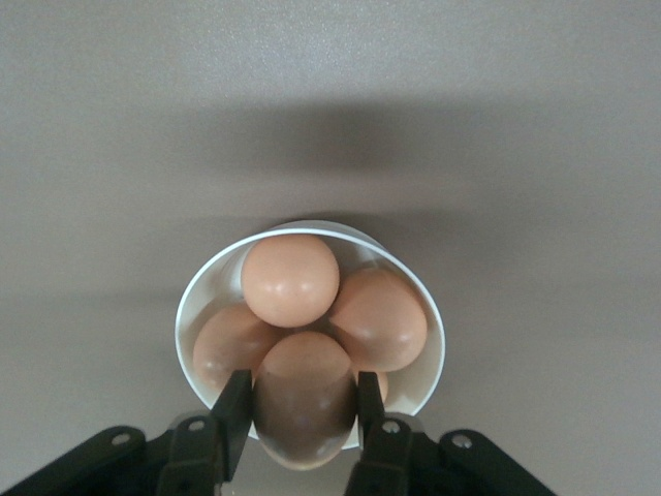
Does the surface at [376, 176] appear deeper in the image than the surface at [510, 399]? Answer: no
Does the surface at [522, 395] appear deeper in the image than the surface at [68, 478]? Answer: yes
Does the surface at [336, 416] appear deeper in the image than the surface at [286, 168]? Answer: no
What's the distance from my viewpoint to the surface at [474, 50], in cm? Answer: around 16.8 centimetres
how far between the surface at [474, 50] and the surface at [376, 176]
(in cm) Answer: around 6.7 centimetres
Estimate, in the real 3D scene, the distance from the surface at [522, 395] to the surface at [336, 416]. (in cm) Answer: around 15.1 centimetres
